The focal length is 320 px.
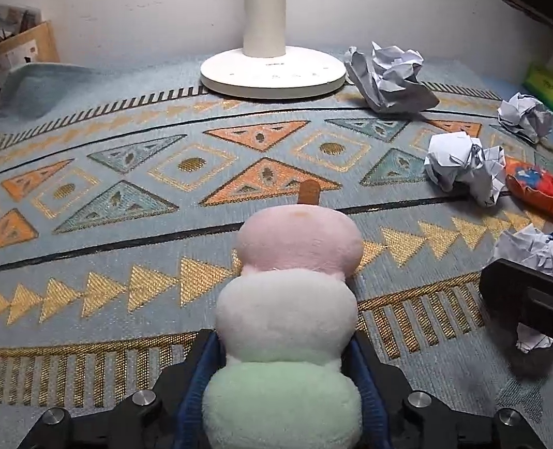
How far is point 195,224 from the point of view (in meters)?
0.170

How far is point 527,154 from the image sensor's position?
25.1 cm

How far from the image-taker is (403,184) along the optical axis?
198 millimetres

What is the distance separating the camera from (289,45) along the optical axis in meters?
0.386

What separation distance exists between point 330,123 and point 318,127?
0.044ft

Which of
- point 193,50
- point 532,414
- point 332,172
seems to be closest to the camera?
point 532,414

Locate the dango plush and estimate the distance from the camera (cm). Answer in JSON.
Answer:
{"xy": [289, 340], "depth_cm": 9.9}

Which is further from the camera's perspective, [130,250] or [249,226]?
[130,250]

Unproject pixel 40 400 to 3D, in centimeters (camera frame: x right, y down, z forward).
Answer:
(-10.7, 7.5, 9.6)

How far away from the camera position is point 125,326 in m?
0.126

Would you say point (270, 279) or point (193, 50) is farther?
point (193, 50)

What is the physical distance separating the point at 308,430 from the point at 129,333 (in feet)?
0.293

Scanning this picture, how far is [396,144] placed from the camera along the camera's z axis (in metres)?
0.234

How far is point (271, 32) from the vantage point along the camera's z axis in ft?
1.017

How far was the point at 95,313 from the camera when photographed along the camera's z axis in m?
0.130

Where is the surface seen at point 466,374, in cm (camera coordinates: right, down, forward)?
(8.4, 6.4, 11.0)

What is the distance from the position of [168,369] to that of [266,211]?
0.075 m

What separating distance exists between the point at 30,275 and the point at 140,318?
0.085 meters
